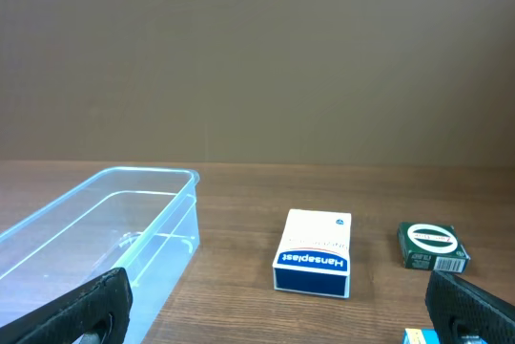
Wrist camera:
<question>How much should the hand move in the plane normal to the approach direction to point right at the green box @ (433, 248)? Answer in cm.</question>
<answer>In the gripper frame, pointing the fingers straight at the green box @ (433, 248) calls for a shift of 16.6 cm to the right and 15.6 cm down.</answer>
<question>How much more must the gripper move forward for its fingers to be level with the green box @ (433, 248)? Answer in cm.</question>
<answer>Around 21.3 cm forward.</answer>
